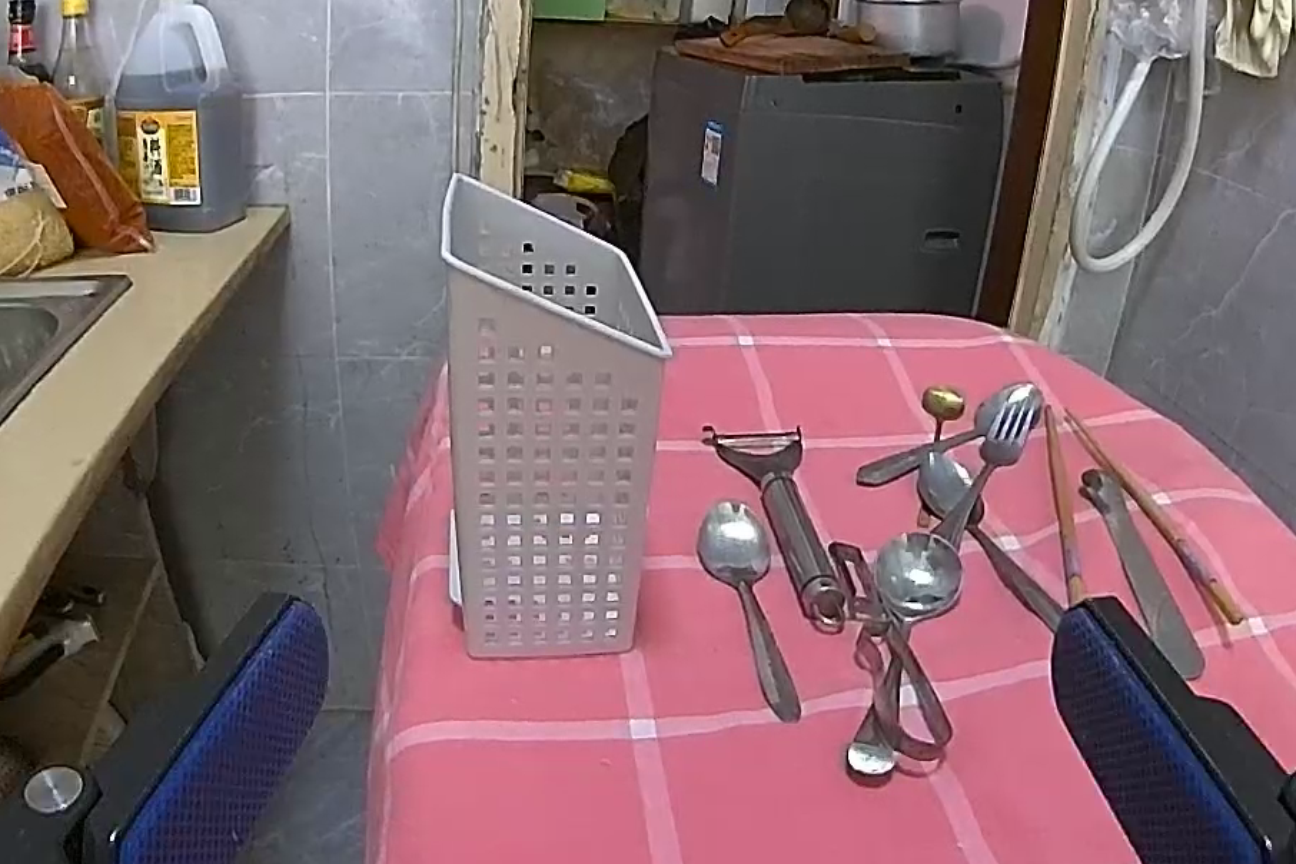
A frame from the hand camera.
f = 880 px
* **the holder grip opening:** 7.1 centimetres
* **max dimension of the holder:** 18.5 centimetres
